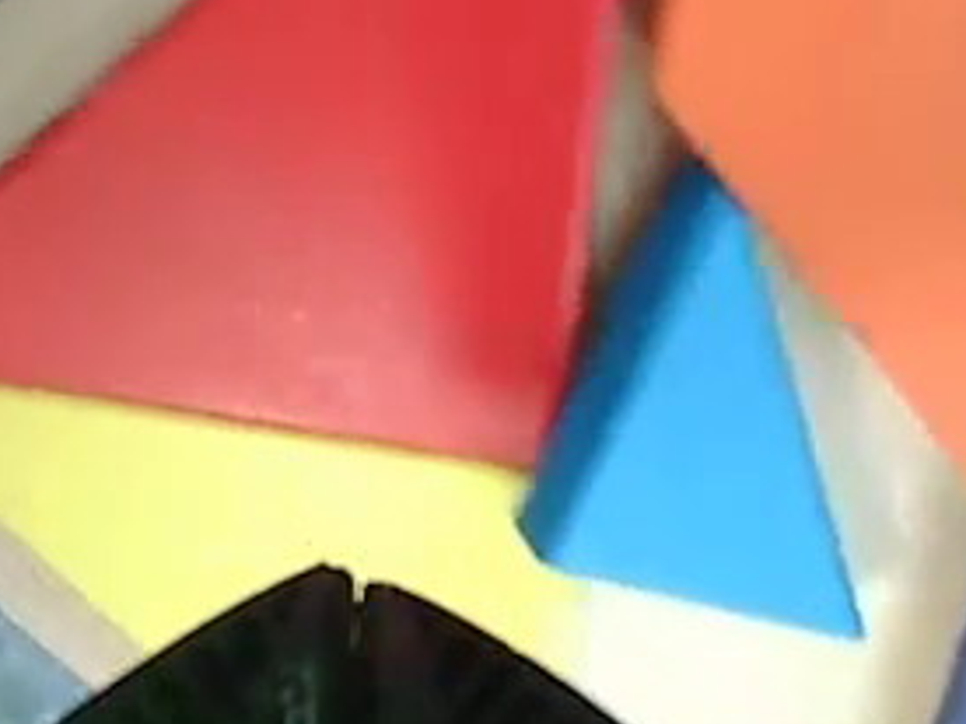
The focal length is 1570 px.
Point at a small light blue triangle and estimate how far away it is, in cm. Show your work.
Location: (677, 480)
Endpoints: (543, 464), (796, 394)
Size in the image = √((796 − 543)² + (464 − 394)²) = 263 px
True size ≈ 2.2 cm
Depth = focal length × true size / size in the image = 1570 × 2.2 / 263 = 13.1 cm
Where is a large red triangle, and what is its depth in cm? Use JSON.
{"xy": [309, 218], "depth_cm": 12.7}
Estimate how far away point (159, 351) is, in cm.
13.6
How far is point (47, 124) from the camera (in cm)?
12.8
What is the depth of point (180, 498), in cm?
14.6
